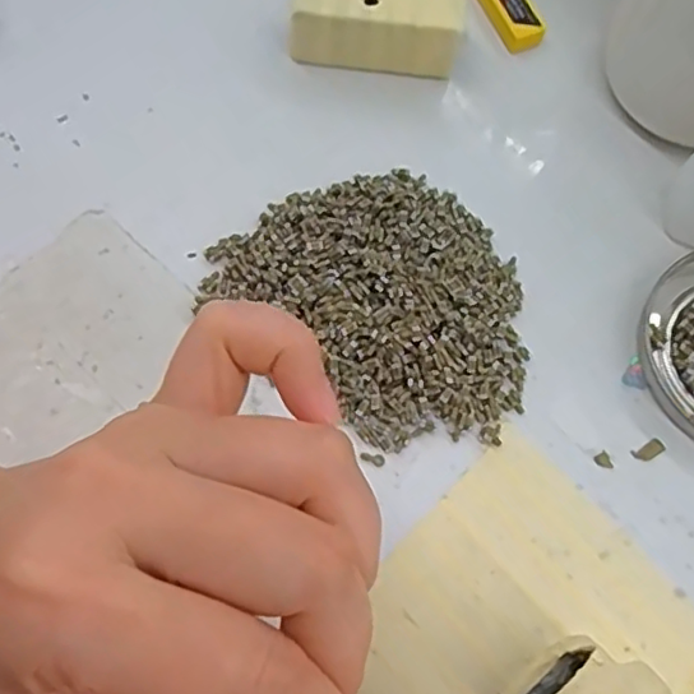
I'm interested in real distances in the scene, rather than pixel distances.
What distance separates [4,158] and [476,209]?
179 mm

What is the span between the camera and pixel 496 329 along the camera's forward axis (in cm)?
26.1

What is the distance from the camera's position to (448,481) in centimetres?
24.5

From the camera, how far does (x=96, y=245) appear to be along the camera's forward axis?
0.876 ft

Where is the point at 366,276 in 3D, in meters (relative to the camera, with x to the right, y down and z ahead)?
(0.007, -0.025, 0.263)

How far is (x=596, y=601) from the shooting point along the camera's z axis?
9.15 inches

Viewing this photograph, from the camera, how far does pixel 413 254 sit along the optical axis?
0.27 meters

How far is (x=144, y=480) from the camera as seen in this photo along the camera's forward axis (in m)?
0.13

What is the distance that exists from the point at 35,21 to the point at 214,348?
0.22 meters

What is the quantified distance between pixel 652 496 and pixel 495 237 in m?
0.11

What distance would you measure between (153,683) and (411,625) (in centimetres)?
12.5

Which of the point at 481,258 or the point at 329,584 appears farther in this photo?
the point at 481,258

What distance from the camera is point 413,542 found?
9.27 inches

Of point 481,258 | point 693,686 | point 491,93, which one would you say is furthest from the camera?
point 491,93

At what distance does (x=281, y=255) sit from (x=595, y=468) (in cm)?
13.0

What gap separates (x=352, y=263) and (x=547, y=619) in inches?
5.30

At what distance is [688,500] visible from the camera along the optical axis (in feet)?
0.81

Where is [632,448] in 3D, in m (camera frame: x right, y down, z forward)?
(0.097, 0.035, 0.253)

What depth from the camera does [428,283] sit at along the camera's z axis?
26.5 cm

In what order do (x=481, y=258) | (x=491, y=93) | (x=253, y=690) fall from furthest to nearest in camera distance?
(x=491, y=93), (x=481, y=258), (x=253, y=690)

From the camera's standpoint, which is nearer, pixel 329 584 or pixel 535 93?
pixel 329 584

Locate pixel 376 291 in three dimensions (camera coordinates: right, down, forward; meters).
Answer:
(0.010, -0.019, 0.261)

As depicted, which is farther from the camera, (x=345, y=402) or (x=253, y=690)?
(x=345, y=402)
